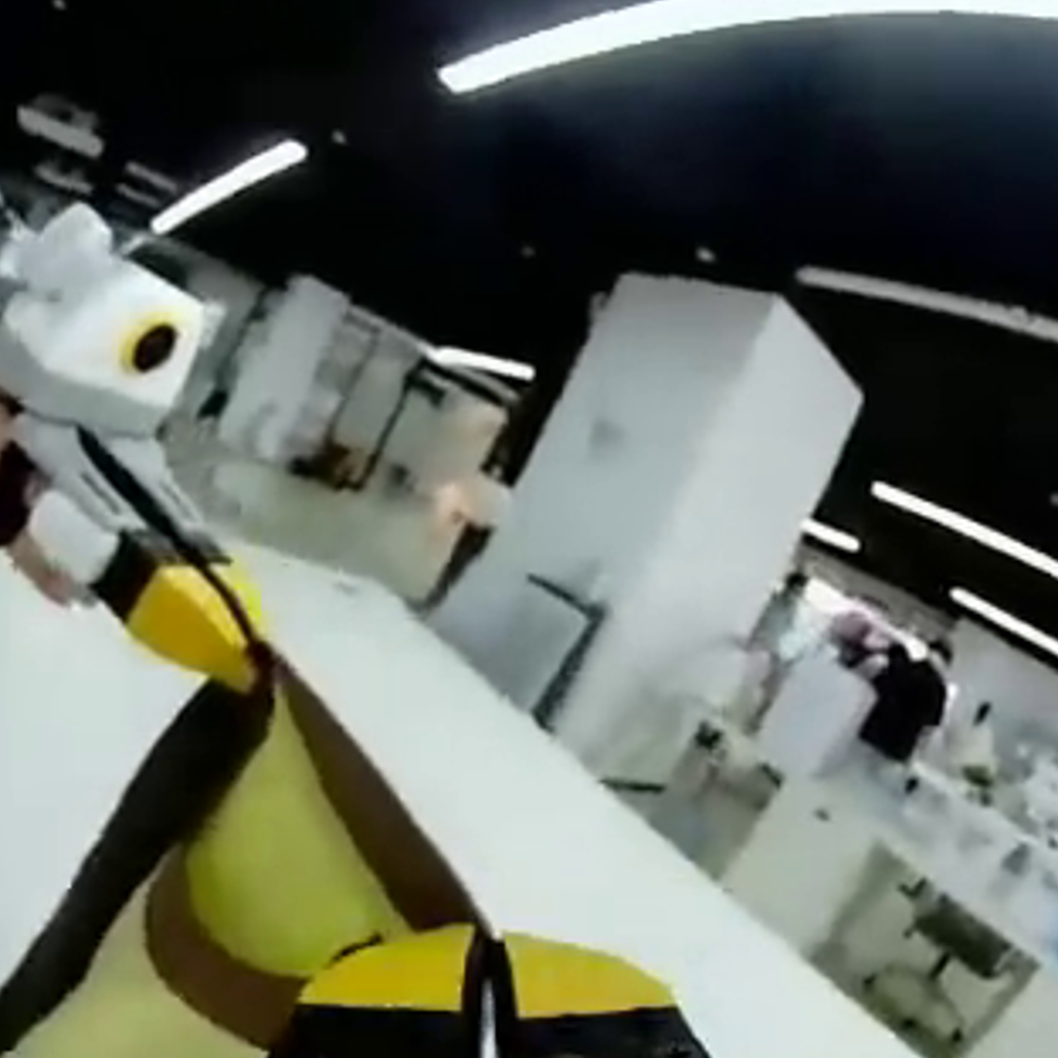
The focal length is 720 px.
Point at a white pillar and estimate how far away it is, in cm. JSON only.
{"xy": [683, 462], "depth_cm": 304.7}
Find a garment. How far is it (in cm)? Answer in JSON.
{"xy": [907, 686], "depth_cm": 406.8}
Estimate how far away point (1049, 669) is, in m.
5.96
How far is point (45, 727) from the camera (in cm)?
71.6
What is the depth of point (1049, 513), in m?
3.68
